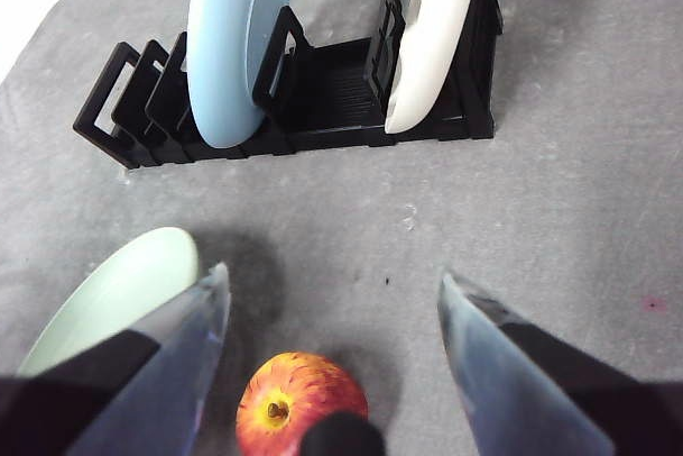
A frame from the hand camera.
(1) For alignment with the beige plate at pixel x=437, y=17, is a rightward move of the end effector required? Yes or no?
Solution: yes
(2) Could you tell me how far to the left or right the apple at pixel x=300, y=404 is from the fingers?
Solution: left by 18 mm
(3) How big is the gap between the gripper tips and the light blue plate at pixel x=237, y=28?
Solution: 260 mm
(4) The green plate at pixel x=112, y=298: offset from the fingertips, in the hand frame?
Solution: left by 186 mm, down by 172 mm and forward by 251 mm
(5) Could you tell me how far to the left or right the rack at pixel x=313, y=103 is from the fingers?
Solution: left by 19 mm
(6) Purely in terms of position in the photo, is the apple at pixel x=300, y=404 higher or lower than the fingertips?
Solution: lower
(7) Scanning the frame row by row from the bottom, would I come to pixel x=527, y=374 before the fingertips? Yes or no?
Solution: yes
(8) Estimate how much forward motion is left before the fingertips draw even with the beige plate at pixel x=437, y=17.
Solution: 163 mm
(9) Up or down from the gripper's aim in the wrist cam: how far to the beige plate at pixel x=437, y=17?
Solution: up by 58 mm
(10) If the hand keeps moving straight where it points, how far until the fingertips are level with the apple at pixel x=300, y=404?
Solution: 95 mm
